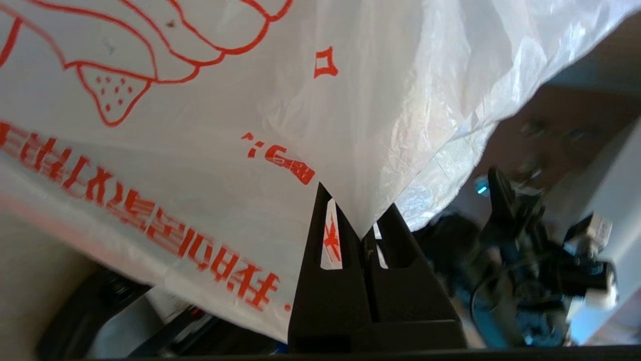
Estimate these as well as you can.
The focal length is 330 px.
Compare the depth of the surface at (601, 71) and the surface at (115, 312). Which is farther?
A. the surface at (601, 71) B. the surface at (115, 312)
A
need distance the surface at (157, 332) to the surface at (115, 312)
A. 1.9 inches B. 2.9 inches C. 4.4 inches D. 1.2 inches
B
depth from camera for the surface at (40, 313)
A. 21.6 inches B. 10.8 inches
A
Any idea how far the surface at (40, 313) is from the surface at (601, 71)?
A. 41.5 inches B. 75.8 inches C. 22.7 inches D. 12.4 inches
A
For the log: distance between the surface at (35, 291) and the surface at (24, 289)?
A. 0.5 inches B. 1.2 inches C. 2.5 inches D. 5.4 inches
A
